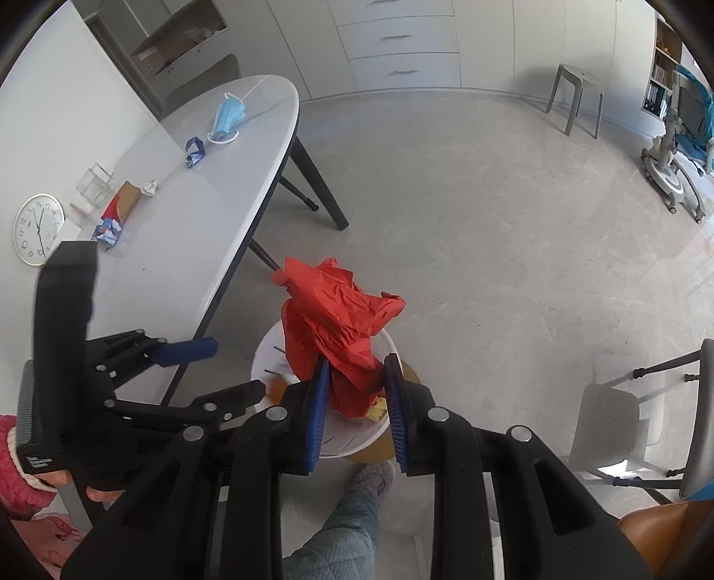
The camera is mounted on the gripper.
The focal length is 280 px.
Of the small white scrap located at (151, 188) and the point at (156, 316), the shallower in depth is the point at (156, 316).
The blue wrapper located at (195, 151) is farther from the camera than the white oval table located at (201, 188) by 5 centimetres.
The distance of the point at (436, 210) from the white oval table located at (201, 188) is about 98 centimetres.
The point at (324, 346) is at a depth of 11 centimetres.
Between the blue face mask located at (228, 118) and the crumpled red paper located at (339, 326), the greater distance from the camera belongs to the blue face mask.
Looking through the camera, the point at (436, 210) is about 111 centimetres away.
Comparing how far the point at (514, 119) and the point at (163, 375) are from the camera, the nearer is the point at (163, 375).
